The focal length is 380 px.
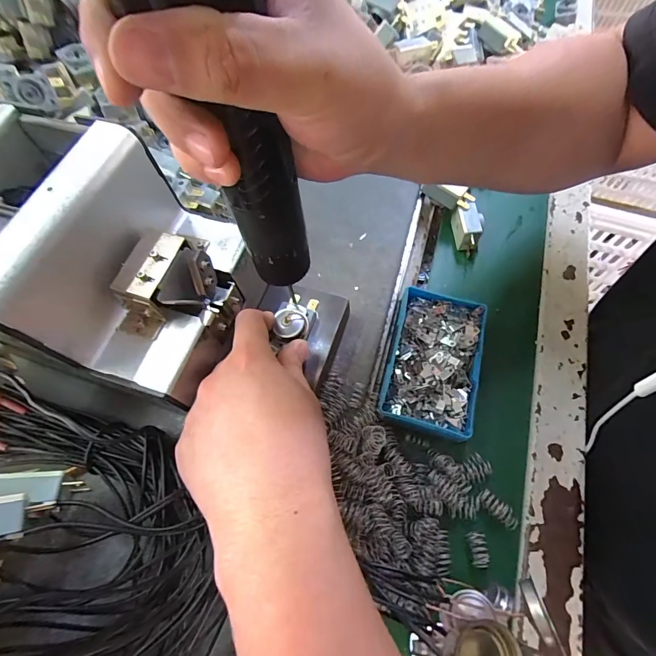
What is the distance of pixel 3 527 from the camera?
0.580 ft

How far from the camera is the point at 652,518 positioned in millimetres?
248

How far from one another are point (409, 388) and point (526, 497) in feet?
0.371

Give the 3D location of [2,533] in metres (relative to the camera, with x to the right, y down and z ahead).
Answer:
(-0.152, 0.096, 0.176)

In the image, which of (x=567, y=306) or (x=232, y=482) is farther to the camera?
(x=567, y=306)

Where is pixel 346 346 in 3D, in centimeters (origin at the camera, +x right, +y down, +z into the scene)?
(1.5, 1.5, 30.1)

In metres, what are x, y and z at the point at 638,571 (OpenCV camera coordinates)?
(0.191, 0.150, 0.232)

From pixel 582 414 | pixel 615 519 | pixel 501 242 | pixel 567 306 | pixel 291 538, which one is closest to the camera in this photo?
pixel 291 538

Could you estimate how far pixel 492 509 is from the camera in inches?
10.59

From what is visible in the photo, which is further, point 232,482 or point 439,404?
point 439,404

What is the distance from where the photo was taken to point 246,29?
0.105 m

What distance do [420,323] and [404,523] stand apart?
15.5 cm

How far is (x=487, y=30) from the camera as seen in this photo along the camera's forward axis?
42.9 centimetres

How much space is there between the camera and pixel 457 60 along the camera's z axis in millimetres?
381

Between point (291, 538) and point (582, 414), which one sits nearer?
point (291, 538)

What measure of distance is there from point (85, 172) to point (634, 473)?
399 mm

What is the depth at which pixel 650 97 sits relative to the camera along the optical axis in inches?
9.22

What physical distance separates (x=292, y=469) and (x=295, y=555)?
32 millimetres

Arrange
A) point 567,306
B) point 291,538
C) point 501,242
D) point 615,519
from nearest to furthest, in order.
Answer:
point 291,538 < point 615,519 < point 567,306 < point 501,242

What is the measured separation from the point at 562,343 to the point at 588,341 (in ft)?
0.072

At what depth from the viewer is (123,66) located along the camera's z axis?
101 millimetres

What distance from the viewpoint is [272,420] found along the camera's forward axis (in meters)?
0.174

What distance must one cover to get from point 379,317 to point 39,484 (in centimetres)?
25.1
